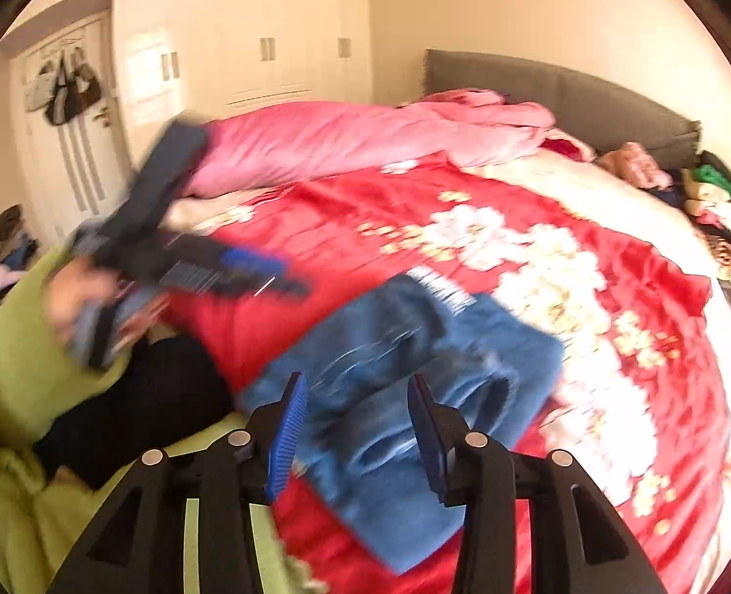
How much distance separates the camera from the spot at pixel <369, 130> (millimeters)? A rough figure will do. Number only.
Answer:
651
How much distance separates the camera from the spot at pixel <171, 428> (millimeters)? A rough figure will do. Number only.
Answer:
201
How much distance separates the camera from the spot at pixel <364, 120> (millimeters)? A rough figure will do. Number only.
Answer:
650
